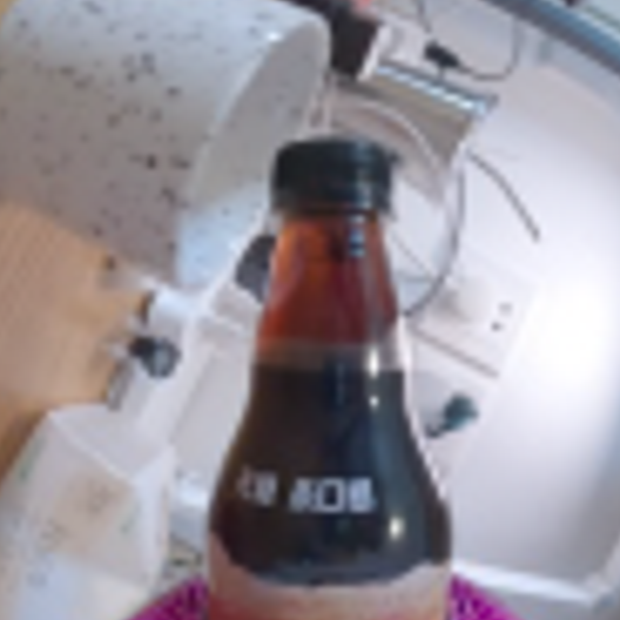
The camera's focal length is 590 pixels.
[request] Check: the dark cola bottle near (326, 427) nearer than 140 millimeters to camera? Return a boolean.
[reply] true
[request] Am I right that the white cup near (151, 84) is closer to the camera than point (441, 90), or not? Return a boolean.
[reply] true
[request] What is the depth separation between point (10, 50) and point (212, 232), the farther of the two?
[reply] How much farther point (212, 232) is than point (10, 50) from the camera: 62 millimeters.
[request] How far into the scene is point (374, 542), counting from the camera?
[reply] The distance between the lens and point (374, 542) is 94 millimeters.
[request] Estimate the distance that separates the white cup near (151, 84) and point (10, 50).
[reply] distance from the white cup near (151, 84) to point (10, 50) is roughly 43 millimeters
